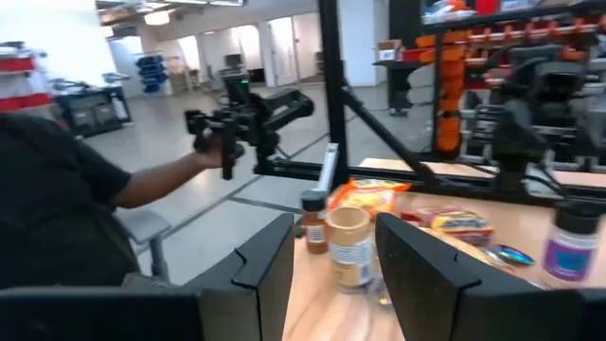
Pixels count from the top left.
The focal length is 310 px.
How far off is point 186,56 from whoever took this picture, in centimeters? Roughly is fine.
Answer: Looks like 526 cm.
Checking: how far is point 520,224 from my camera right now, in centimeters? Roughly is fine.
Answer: Roughly 54 cm from the viewpoint.
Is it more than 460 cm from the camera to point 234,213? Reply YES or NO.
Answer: NO
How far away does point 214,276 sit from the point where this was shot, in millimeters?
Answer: I'd estimate 63 mm.
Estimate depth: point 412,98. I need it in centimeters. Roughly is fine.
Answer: Estimated at 276 cm.
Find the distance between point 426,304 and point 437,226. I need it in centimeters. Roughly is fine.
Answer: ~44 cm
